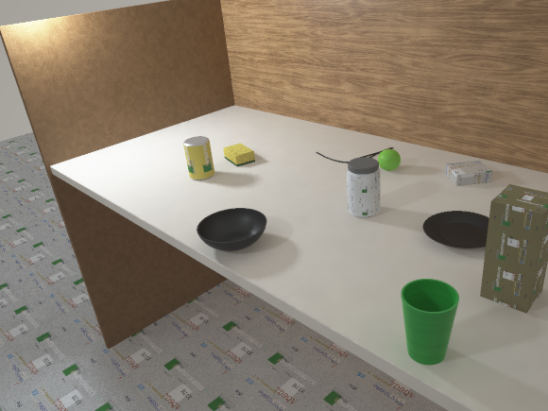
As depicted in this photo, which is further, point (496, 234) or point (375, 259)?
point (375, 259)

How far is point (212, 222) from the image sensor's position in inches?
44.52

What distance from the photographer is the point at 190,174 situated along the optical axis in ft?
4.71

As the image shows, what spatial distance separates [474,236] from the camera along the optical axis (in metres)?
1.02

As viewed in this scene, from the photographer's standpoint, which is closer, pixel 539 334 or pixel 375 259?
pixel 539 334

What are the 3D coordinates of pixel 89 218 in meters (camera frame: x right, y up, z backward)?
(-0.669, -0.048, -1.810)

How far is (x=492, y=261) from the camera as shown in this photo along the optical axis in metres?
0.81

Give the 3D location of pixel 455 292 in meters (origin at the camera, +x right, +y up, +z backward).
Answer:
(0.260, -0.124, -0.702)

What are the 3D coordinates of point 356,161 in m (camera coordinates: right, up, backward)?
(0.188, 0.101, -1.123)

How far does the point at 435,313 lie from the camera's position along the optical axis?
0.67 m

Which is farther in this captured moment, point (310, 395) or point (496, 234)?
point (310, 395)

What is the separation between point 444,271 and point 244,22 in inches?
52.30

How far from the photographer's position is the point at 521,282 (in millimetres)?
787

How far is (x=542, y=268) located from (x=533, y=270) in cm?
5.5

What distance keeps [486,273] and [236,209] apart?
0.56 m

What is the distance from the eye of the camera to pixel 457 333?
0.78 meters

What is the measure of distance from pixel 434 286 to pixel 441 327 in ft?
0.23

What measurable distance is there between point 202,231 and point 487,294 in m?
0.59

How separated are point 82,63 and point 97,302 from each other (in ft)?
2.92

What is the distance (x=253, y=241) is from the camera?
3.420 ft

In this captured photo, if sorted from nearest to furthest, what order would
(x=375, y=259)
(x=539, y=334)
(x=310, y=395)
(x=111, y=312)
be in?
(x=539, y=334) < (x=375, y=259) < (x=310, y=395) < (x=111, y=312)

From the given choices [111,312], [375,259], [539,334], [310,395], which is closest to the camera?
[539,334]

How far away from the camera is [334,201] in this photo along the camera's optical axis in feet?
4.03
